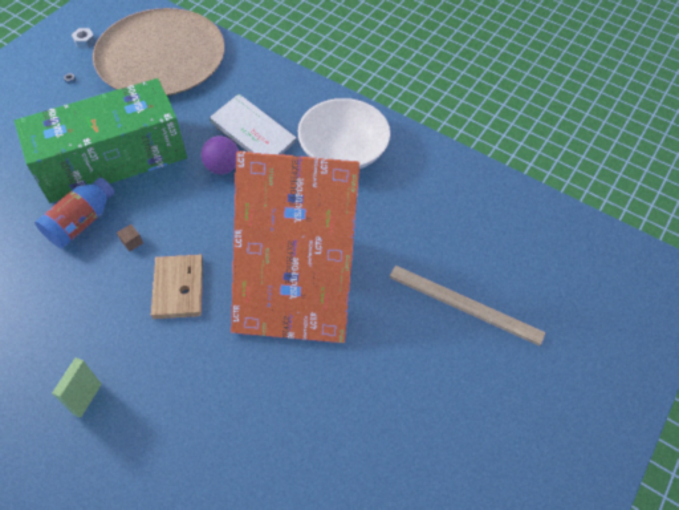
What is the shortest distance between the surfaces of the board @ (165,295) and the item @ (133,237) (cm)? 3.8
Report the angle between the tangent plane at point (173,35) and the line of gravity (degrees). 90
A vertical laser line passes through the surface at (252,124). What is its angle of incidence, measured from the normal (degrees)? 10
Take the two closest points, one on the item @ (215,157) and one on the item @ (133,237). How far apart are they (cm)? 13.9
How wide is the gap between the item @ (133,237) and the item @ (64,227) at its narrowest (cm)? 4.5
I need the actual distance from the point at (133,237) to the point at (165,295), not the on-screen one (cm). 10.2
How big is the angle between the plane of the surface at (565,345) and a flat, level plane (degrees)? 0
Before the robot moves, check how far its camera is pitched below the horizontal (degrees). 57
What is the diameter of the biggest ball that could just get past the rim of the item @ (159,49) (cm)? 21.9
